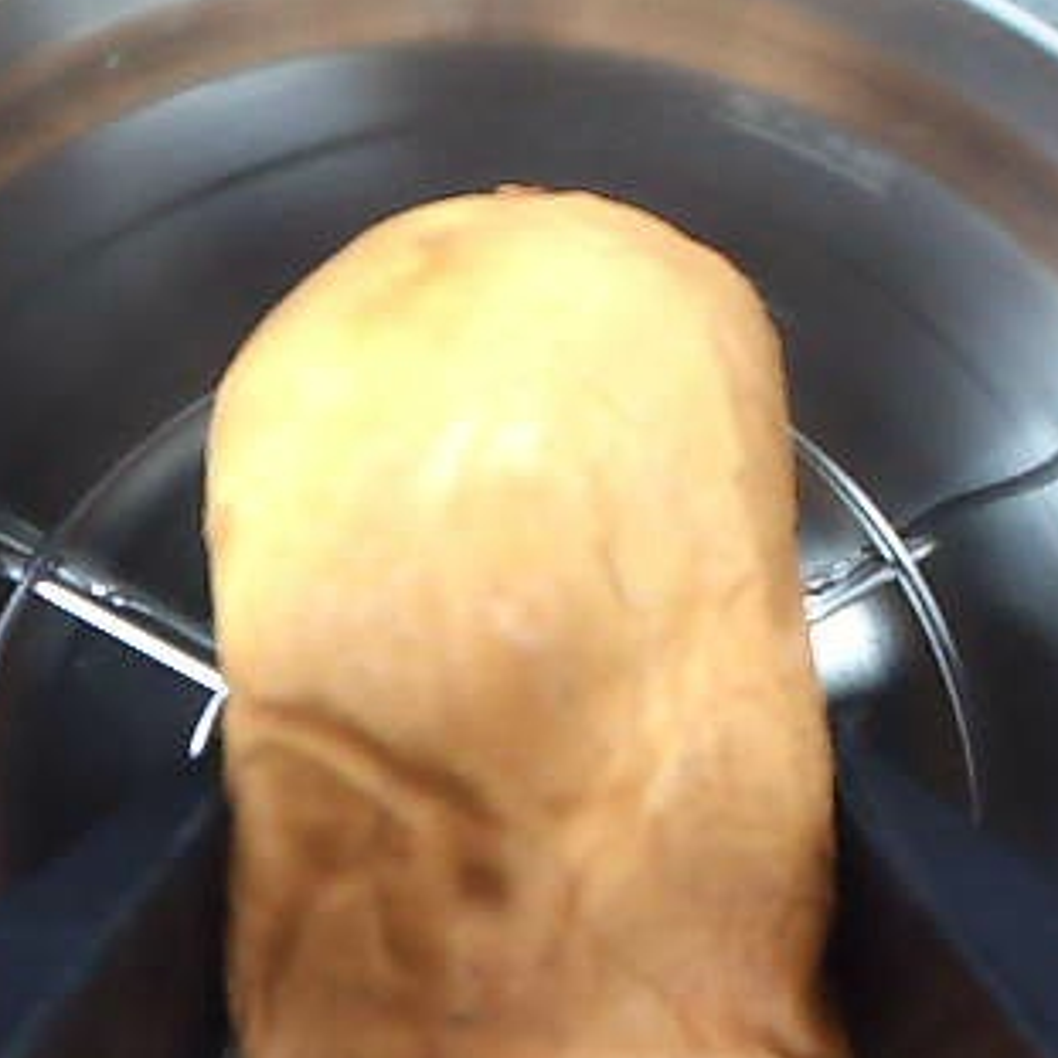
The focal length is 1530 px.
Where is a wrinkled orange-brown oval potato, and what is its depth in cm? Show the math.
Position in the image: (518, 733)
Edges: (221, 752), (824, 699)
Apparent size = √((824 - 221)² + (752 - 699)²) = 605 px
True size ≈ 4.1 cm
Distance = focal length × true size / apparent size = 1530 × 4.1 / 605 = 10.4 cm
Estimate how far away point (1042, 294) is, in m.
0.13
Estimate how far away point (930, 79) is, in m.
0.12
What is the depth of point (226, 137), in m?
0.13
